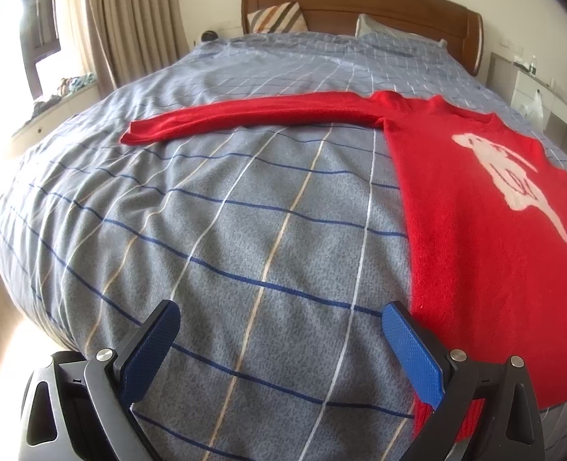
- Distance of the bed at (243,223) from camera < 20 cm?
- Yes
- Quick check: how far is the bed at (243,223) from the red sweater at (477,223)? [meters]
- Around 0.165 m, point to point.
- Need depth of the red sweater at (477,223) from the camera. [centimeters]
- 13.4 cm.
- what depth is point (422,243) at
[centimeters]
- I'd estimate 12.5 cm.
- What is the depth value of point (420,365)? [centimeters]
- Estimated at 6.9 cm.
